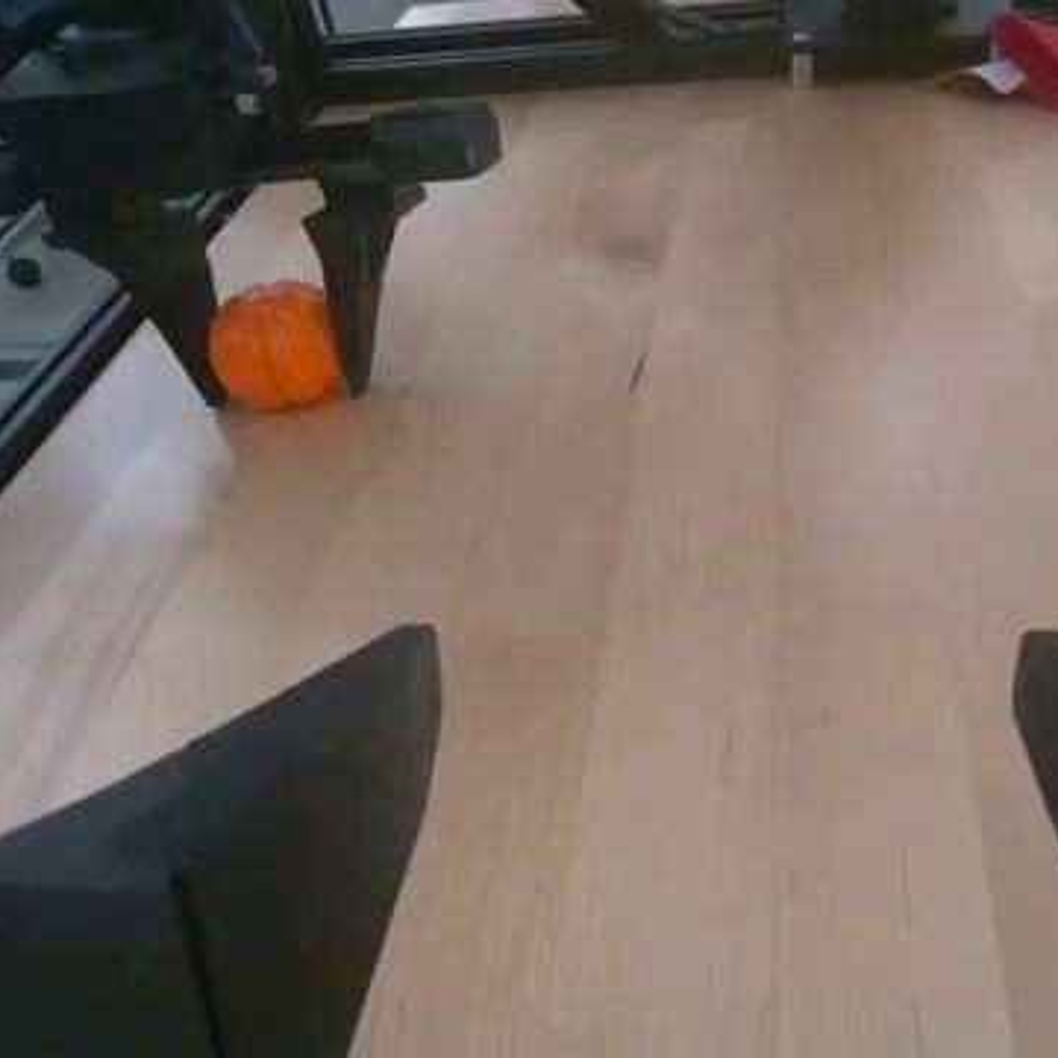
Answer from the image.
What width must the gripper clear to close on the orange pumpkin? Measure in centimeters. 4.5 cm
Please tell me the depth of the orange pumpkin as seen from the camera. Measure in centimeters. 34.9 cm
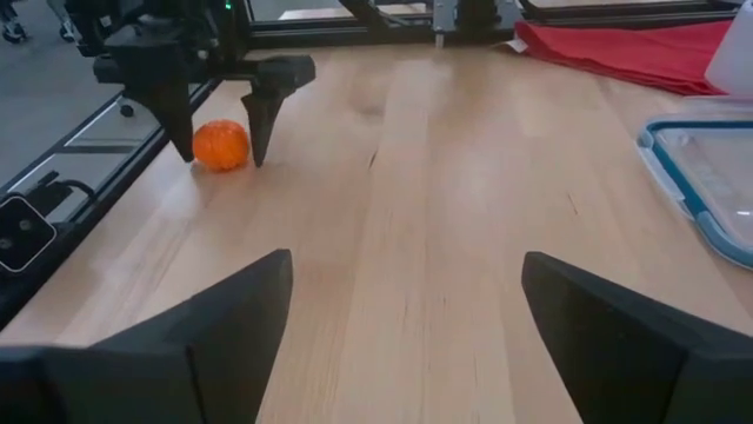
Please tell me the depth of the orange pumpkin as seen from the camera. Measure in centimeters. 35.2 cm
